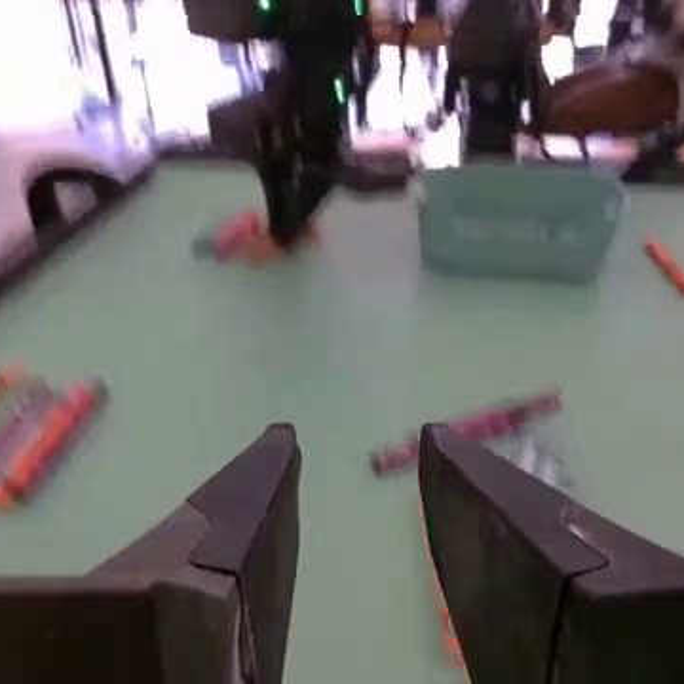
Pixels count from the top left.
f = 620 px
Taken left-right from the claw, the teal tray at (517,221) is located 16.1 cm right.
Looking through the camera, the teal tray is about 49.3 cm away.
